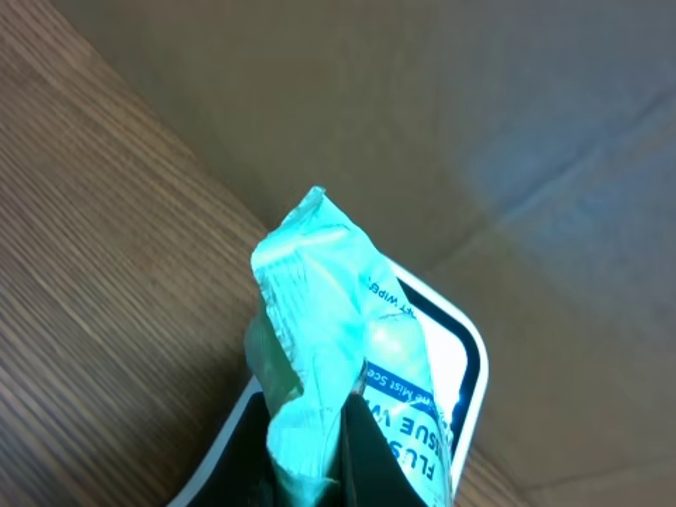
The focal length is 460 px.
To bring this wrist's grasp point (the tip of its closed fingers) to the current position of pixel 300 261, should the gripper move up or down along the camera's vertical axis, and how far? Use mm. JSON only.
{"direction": "up", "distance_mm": 33}

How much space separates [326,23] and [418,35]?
4.8cm

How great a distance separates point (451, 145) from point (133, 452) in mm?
189

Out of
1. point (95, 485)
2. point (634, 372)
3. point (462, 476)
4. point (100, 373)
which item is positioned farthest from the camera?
point (462, 476)

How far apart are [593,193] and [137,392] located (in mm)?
207

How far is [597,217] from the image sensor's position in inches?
7.46

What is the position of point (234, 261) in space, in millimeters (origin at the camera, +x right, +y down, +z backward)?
(-58, 4, -255)

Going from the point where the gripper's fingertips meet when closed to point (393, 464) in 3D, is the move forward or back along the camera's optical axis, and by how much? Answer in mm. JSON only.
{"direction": "back", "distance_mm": 29}

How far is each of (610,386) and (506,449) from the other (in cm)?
7.9

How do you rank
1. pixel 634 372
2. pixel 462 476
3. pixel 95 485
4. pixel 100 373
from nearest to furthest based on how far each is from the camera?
pixel 95 485 → pixel 100 373 → pixel 634 372 → pixel 462 476

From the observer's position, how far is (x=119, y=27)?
287 millimetres

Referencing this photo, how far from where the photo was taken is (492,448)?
0.275 meters

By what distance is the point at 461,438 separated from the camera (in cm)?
16.2

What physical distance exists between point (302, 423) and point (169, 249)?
18.3 centimetres

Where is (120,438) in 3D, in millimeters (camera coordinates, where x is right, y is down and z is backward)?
(-87, 74, -179)

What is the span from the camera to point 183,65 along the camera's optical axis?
277 mm

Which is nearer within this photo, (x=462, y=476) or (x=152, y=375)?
(x=152, y=375)

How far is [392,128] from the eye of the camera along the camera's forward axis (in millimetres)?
222

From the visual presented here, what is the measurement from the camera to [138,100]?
0.281 m

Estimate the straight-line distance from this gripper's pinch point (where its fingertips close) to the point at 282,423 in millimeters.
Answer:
22

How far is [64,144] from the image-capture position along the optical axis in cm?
23.6

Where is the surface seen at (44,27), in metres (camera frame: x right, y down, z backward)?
(-0.181, -0.139, -0.272)

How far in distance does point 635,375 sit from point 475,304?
0.249 feet

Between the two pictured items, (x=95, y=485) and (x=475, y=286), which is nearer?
(x=95, y=485)

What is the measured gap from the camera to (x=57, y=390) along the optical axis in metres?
0.176

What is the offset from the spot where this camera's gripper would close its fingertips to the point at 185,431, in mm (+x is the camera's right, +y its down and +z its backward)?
(-62, 42, -99)

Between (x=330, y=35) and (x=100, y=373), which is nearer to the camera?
(x=100, y=373)
